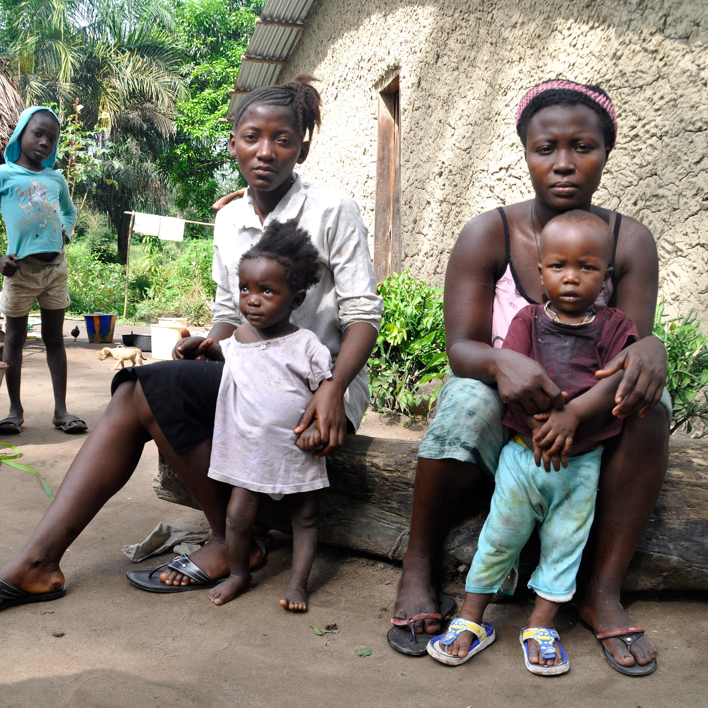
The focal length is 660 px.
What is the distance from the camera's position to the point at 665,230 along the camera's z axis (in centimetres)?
312

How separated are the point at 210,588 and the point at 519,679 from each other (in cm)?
100

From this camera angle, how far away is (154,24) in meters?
23.1

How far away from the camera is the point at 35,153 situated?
13.2 ft

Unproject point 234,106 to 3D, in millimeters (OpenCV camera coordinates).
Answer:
(-1802, -3717, 9898)

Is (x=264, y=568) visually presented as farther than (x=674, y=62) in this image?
No

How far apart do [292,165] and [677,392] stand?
1.96m

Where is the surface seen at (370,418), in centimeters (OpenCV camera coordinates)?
(11, 45, 460)

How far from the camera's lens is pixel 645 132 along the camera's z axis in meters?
3.22

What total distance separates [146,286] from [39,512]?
51.1ft

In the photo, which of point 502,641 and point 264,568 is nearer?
point 502,641

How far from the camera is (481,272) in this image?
2.04 m

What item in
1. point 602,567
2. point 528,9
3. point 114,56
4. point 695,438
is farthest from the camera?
point 114,56

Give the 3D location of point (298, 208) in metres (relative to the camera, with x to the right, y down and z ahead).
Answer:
(-0.19, -0.51, 2.29)

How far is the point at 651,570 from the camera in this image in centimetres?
197

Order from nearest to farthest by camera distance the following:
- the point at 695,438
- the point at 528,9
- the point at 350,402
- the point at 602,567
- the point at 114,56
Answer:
the point at 602,567
the point at 350,402
the point at 695,438
the point at 528,9
the point at 114,56

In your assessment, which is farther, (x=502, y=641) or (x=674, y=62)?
(x=674, y=62)

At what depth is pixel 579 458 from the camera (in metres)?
1.77

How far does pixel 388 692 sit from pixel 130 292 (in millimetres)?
16195

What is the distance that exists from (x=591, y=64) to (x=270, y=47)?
214 inches

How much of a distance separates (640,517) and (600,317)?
549 mm

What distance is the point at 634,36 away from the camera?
3.25m

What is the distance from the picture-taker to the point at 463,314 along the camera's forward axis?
79.7 inches
